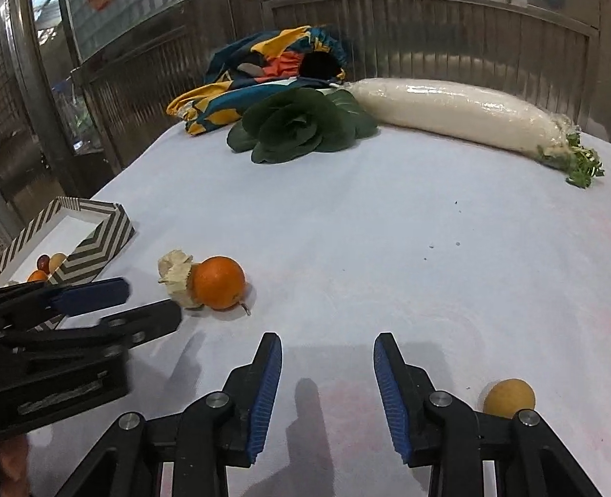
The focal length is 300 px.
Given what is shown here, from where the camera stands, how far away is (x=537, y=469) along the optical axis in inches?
1.53

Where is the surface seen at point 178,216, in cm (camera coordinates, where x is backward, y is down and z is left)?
(-27.9, -3.3, 12.6)

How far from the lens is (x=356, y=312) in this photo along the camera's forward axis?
6.60 inches

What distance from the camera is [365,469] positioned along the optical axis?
10.4cm

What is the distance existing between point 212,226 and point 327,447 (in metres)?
0.20

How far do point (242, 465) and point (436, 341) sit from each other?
0.396ft

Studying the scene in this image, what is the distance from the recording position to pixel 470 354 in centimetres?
13.5

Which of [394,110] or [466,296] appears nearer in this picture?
[466,296]

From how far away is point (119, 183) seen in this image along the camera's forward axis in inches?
15.37

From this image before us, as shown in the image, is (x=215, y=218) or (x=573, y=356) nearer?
(x=573, y=356)

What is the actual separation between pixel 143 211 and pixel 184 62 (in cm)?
55.7

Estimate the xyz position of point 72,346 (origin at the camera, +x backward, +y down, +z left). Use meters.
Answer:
(-0.091, 0.038, 0.096)

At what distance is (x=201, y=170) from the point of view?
0.35 m

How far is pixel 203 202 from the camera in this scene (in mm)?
289

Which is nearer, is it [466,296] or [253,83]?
[466,296]

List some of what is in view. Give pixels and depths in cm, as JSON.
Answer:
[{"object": "small yellow fruit", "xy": [509, 398], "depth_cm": 9.6}, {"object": "box", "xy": [95, 239], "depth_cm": 22.8}]

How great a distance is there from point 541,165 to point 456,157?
0.11m

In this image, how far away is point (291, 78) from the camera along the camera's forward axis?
17.19 inches
